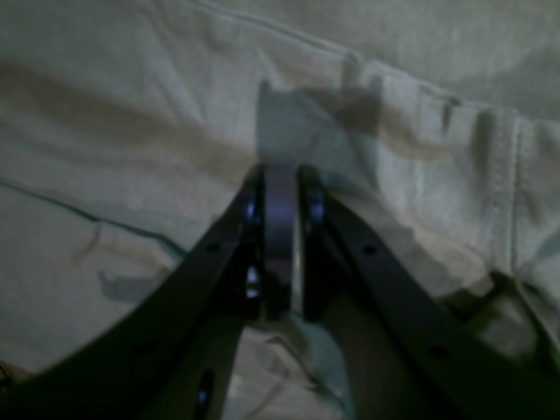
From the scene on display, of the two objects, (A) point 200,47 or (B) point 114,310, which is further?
(B) point 114,310

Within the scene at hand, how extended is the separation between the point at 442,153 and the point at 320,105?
0.037 meters

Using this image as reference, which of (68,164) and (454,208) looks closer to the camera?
(454,208)

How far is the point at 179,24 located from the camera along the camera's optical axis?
11.1cm

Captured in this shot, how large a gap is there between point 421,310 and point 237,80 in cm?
8.4

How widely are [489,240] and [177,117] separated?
10.4cm

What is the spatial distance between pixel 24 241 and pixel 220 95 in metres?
0.116

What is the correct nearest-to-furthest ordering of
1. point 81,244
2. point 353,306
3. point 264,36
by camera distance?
point 353,306 → point 264,36 → point 81,244

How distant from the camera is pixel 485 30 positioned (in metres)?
0.092

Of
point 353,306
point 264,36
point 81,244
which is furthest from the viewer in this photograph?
point 81,244

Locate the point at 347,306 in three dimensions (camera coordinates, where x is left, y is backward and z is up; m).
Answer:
(-0.015, -0.080, -0.022)

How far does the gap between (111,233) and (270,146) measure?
77mm

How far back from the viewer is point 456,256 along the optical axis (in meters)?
0.111

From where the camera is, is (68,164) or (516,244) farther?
(68,164)

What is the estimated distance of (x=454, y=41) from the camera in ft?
0.310

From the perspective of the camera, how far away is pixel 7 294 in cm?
17.6

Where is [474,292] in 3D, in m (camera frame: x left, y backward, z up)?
(-0.062, -0.113, -0.026)

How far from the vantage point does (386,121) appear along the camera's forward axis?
0.102m

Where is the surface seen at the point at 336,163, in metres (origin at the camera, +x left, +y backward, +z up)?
(-0.017, -0.111, 0.014)

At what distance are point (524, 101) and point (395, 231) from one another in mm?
49

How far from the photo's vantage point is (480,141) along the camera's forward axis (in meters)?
0.096

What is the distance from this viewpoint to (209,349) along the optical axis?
0.069m

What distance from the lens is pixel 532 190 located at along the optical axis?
9.3 cm
